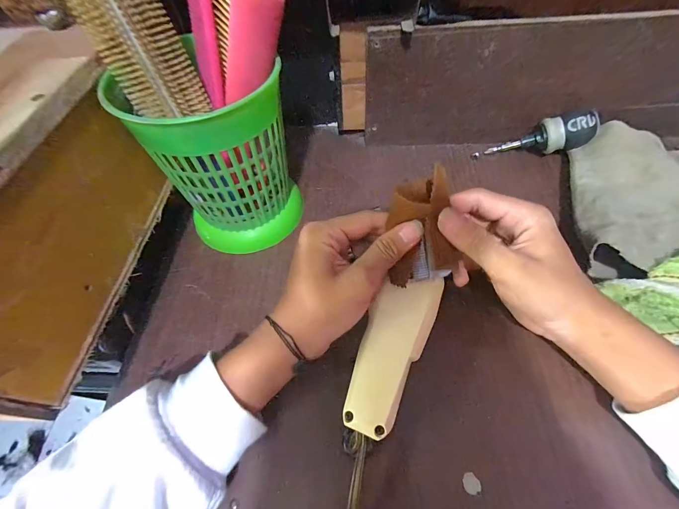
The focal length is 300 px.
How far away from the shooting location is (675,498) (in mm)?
189

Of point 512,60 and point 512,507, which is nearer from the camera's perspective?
point 512,507

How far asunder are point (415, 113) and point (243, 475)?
14.91 inches

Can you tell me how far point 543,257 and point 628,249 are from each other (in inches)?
4.36

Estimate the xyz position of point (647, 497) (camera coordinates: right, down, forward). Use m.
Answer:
(0.197, 0.155, 0.192)

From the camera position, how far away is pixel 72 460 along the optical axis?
16.6 cm

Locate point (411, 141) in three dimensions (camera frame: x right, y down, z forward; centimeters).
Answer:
(9.1, -14.3, 37.9)

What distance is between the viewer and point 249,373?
7.16 inches

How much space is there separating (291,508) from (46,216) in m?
0.238

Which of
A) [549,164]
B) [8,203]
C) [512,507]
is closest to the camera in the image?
[8,203]

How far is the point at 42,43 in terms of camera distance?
22.3 centimetres

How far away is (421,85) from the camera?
1.050 feet

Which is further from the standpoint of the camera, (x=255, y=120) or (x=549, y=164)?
(x=549, y=164)

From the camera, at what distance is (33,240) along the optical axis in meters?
0.169

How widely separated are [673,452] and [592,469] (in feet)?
0.154

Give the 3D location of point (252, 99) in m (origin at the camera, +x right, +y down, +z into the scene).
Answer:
(-0.059, -0.105, 0.204)

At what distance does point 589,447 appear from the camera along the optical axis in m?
0.208

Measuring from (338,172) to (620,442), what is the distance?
33.9 cm

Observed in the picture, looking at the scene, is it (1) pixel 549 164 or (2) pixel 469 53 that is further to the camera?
(1) pixel 549 164

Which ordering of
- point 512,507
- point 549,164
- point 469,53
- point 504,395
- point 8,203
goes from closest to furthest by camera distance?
point 8,203 < point 512,507 < point 504,395 < point 469,53 < point 549,164

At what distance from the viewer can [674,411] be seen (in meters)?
0.189

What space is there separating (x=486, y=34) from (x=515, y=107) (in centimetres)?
9.4

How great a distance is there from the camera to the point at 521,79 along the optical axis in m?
0.311
